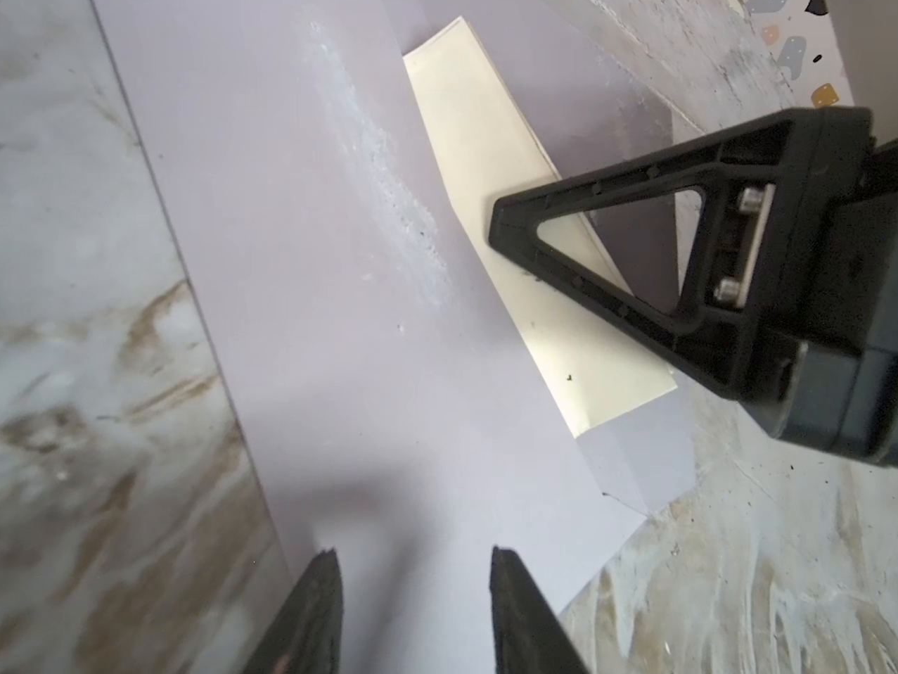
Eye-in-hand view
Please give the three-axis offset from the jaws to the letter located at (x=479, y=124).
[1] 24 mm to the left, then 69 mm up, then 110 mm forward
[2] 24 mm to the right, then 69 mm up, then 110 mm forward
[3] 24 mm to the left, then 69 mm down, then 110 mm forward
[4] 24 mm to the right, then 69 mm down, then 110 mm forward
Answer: 2
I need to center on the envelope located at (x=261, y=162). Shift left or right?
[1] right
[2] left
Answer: 2
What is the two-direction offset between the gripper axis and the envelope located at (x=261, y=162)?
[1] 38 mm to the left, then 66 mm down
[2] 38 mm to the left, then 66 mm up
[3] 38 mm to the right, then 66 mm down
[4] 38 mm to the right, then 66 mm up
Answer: 2
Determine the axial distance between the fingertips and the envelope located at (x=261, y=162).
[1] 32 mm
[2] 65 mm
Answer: 2
